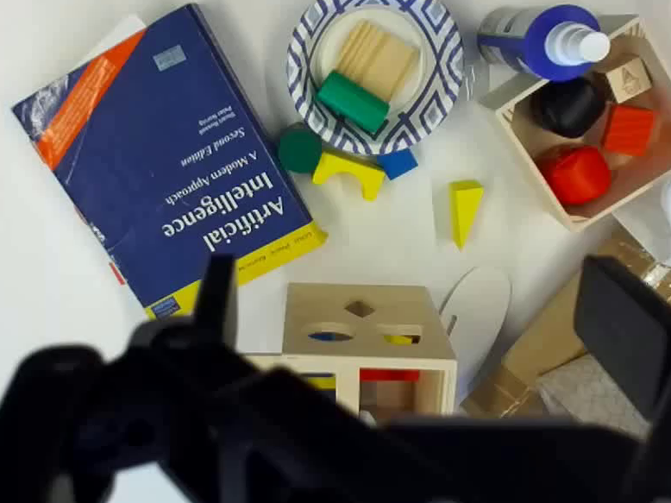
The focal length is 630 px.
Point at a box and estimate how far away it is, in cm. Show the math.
Pixel: (371, 321)
Endpoints: (281, 349), (455, 353)
Size in pixels = √((455 − 281)² + (353 − 349)²) = 174 px
Actual size ≈ 14.0 cm
Distance from the camera = focal length × actual size / size in pixels = 630 × 14.0 / 174 = 50.7 cm
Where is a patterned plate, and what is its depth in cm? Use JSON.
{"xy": [449, 58], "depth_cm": 54.3}
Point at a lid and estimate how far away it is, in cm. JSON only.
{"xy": [348, 385], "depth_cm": 51.8}
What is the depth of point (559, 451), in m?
0.091
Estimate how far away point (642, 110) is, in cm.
54.1
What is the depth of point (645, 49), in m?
0.515
